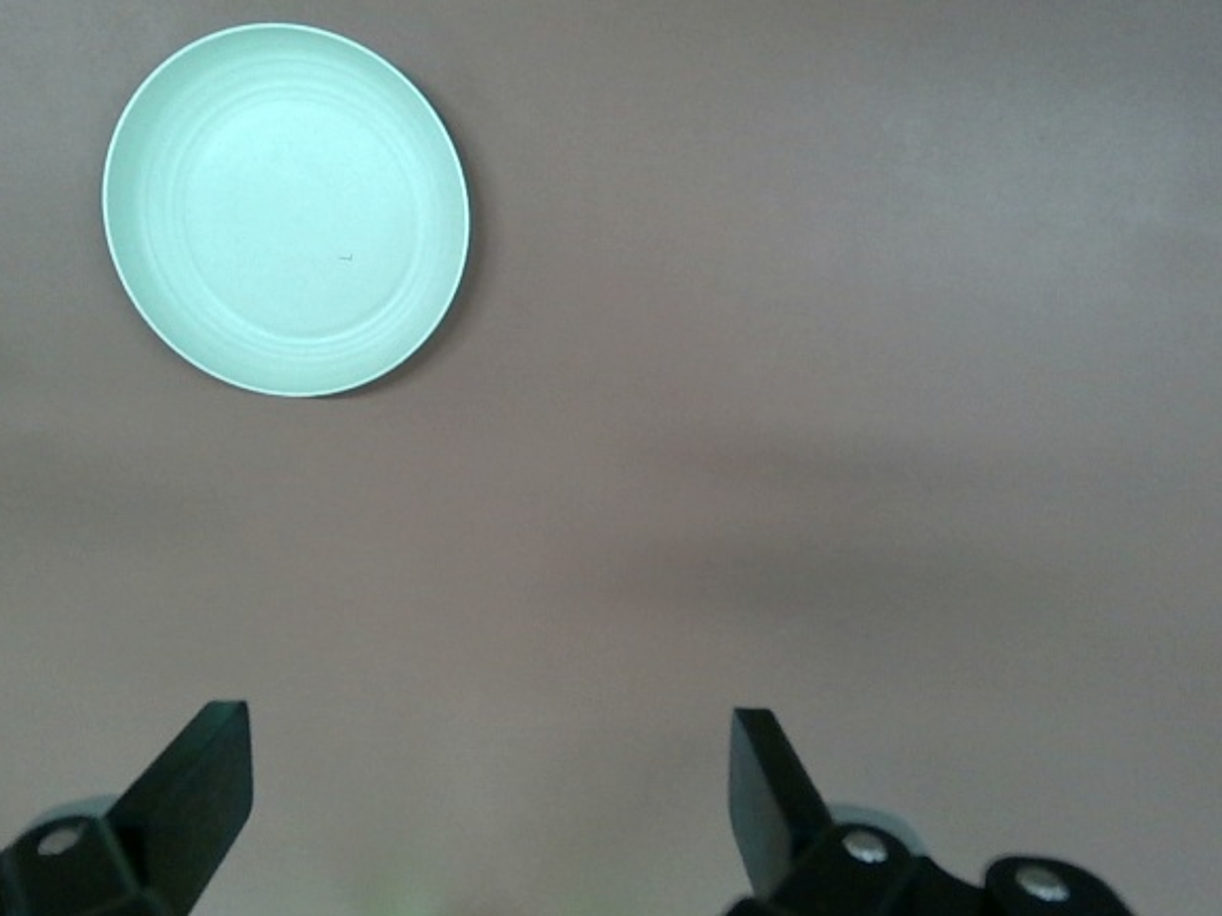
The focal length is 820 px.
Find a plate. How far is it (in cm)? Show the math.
Position in the image: (285, 210)
Edge pixels: (287, 26), (287, 395)
Apparent size = 395 - 26 = 369 px
True size: about 22.7 cm
Depth = focal length * true size / apparent size = 820 * 22.7 / 369 = 50.4 cm
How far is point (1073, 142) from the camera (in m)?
0.53
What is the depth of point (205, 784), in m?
0.13
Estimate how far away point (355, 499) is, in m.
0.57
